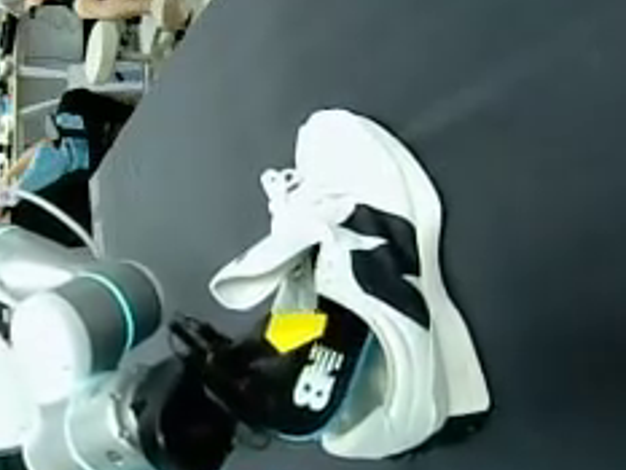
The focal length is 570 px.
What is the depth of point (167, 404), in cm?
41.0
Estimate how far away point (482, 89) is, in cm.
38.1
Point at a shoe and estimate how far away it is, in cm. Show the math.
Pixel: (358, 210)
Edge pixels: (275, 172), (451, 416)
Span in pixels = sqrt((451 - 275)^2 + (416 - 172)^2) = 301 px
Actual span: about 23.6 cm
Distance from the camera = focal length * actual span / span in pixels = 570 * 23.6 / 301 = 44.7 cm
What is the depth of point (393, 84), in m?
0.460
